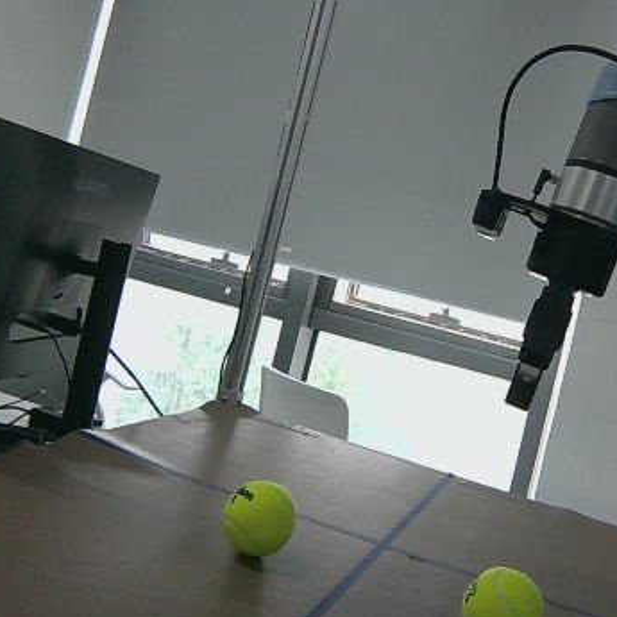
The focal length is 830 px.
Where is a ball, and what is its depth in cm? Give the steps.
Pixel: (503, 608)
Endpoints: (462, 610), (542, 610)
Apparent span = 542 - 462 = 80 px
Physical span ≈ 6.7 cm
Depth = focal length × physical span / apparent span = 830 × 6.7 / 80 = 69.5 cm
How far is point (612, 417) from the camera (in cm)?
229.4
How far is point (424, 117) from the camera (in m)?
2.573
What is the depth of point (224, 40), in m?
2.798
